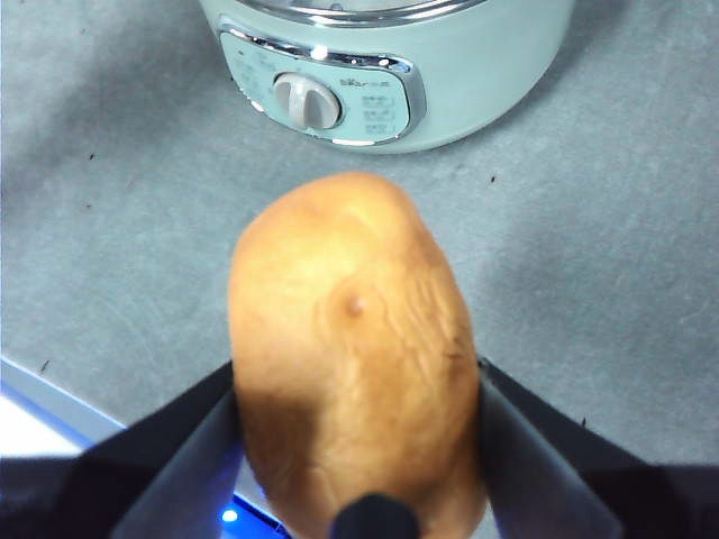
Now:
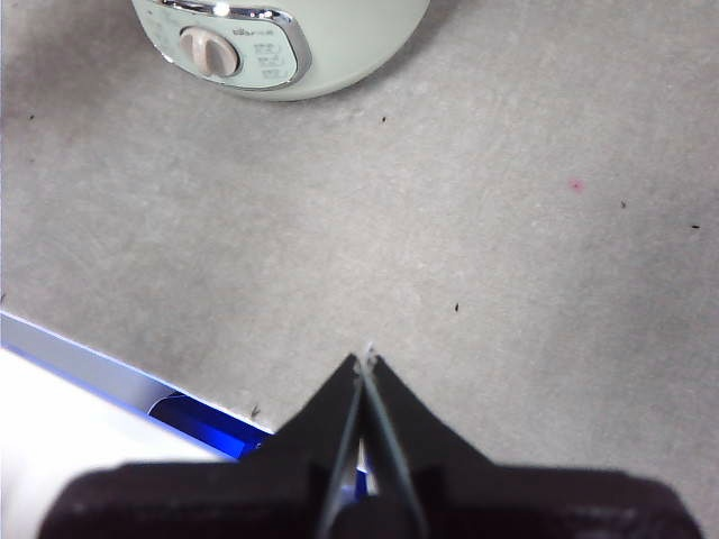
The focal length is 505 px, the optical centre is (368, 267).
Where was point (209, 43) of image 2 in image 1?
[310, 93]
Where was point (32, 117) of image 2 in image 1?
[92, 156]
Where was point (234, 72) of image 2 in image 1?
[332, 125]
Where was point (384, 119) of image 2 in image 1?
[494, 179]
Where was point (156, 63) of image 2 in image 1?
[232, 101]
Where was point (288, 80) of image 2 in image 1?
[395, 136]
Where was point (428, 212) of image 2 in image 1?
[547, 297]
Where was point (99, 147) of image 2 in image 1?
[164, 195]
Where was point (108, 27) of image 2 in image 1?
[181, 58]
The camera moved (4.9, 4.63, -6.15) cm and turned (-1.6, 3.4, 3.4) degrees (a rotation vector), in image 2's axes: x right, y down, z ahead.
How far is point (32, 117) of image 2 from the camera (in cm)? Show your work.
Same point in image 1: (92, 156)
Lens distortion: small
Corrected for the turn = (92, 156) rotated by (1.6, -3.4, -3.4) degrees = (43, 155)
Parallax in y = 155 - 117 = 38 px
Pixels from centre = 155 - 267 = -112 px
Depth = (focal length * move down - pixels from centre * move ahead) / parallax = (505 * 4.63 - (-112) * (-6.15)) / 38 = (2338.15 - 688.8) / 38 = 1649.35 / 38 = 43.4 cm
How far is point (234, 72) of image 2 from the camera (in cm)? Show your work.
Same point in image 1: (332, 125)
Lens distortion: small
Corrected for the turn = (332, 125) rotated by (1.6, -3.4, -3.4) degrees = (292, 112)
Parallax in x = 292 - 234 = 58 px
Pixels from centre = 292 - 368 = -76 px
Depth = (focal length * move right - pixels from centre * move ahead) / parallax = (505 * 4.9 - (-76) * (-6.15)) / 58 = (2474.5 - 467.4) / 58 = 2007.1 / 58 = 34.6 cm
